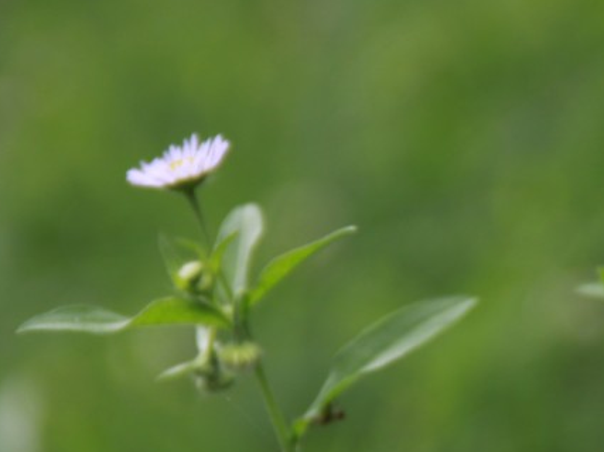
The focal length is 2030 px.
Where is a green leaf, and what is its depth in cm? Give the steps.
Pixel: (125, 322)
Endpoints: (19, 326), (224, 314)
Size in the image = √((224 - 19)² + (326 - 314)²) = 205 px
True size ≈ 3.3 cm
Distance = focal length · true size / size in the image = 2030 · 3.3 / 205 = 32.7 cm
